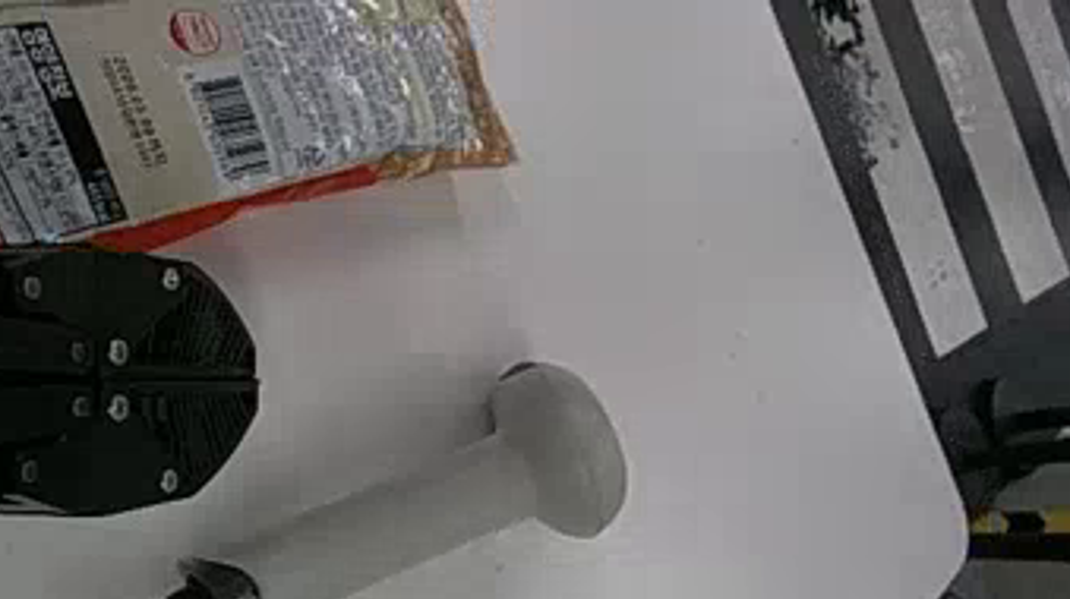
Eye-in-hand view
Is the barcode label at (238, 143) more than 3.3 cm wide, edge to edge? Answer: no
how long is the barcode label at (238, 143) actually, not in the image Answer: 3.5 cm
Checking: how far is the barcode label at (238, 143) from my camera right now? Answer: 22.5 cm
